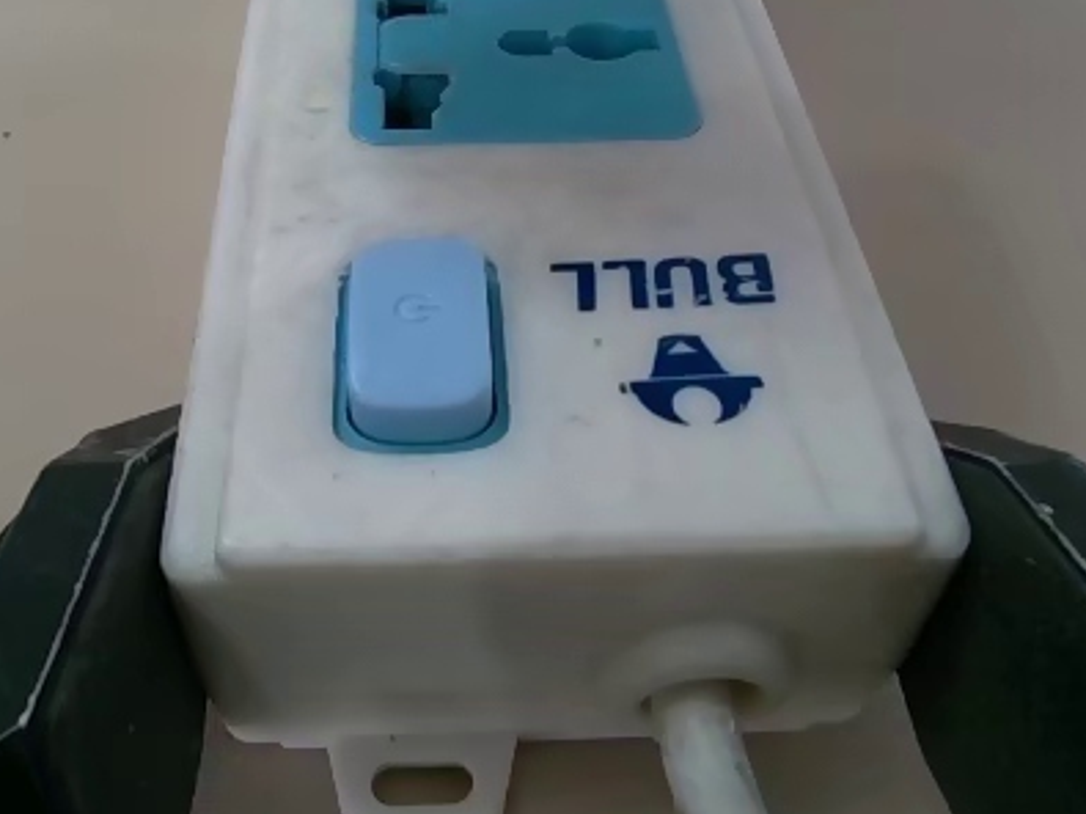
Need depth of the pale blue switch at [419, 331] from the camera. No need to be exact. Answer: Close to 8 centimetres.
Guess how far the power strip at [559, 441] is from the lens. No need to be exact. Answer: It's about 7 centimetres away.
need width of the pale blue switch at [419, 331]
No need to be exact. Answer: Close to 1 centimetre.
